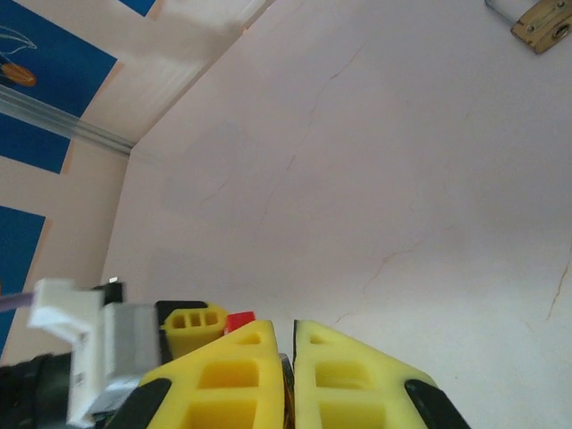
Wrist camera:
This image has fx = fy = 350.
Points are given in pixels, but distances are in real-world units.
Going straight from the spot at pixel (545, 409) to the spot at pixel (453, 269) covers 8.1 centimeters.
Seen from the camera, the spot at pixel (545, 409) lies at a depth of 17.1 centimeters.
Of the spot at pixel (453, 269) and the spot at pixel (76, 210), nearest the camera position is the spot at pixel (453, 269).
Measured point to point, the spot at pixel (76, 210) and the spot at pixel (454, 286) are 83.7 centimeters apart.
